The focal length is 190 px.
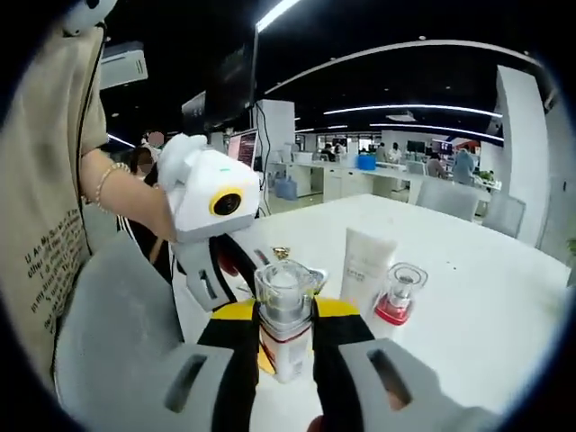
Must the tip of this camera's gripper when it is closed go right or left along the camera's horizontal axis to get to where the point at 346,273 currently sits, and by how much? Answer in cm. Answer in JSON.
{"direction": "right", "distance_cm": 5.5}

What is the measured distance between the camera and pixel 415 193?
6.166 ft

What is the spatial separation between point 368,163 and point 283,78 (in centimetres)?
252.3

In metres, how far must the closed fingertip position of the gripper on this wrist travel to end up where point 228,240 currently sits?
0.081

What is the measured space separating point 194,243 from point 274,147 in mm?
4377

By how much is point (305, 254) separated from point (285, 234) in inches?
5.62

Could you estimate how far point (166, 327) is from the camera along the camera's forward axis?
0.787 ft

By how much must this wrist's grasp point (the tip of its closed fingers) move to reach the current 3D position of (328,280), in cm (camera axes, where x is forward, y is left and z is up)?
(26.3, -8.0, -8.6)

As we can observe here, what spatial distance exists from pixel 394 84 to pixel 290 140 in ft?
9.099

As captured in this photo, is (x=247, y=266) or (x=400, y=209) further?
(x=400, y=209)

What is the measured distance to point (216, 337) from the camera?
62 mm

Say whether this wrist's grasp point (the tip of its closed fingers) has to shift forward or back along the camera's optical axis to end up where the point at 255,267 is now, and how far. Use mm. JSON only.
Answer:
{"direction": "forward", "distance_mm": 34}

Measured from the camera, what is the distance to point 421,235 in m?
0.556

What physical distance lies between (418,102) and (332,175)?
10.057 ft

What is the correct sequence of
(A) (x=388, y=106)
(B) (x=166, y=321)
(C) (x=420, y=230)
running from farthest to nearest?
(A) (x=388, y=106) → (C) (x=420, y=230) → (B) (x=166, y=321)

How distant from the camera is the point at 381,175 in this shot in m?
2.327

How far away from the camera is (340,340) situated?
0.061 metres

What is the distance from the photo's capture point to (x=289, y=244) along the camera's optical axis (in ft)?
1.852

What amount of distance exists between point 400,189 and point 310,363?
3959 mm

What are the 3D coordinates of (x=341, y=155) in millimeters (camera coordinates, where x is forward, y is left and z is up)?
(3032, -941, 1029)

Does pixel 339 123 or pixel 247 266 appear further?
pixel 339 123

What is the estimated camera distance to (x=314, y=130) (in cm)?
530.2

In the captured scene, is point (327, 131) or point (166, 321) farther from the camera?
point (327, 131)

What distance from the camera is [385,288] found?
0.161 meters

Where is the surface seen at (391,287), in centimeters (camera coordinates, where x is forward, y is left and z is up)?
(15.1, -9.9, -6.8)

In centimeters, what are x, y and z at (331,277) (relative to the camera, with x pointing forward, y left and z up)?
(40.0, -10.1, -13.9)

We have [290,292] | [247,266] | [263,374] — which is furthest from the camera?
[263,374]
